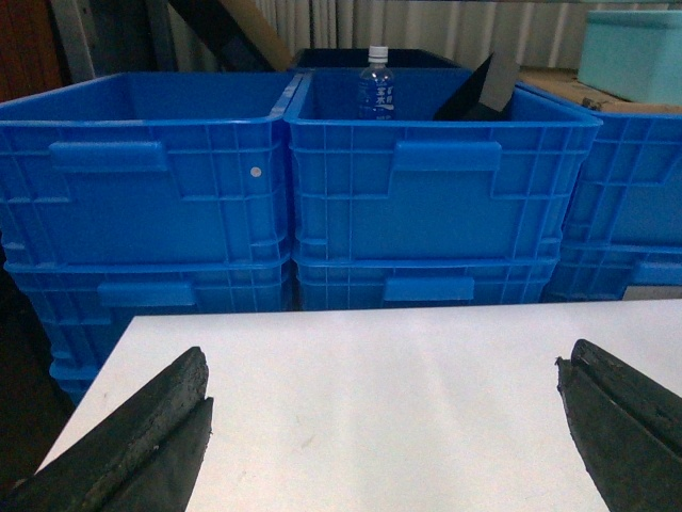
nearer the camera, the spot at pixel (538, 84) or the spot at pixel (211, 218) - the spot at pixel (211, 218)
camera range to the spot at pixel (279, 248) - 478 mm
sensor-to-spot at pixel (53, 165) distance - 400 mm
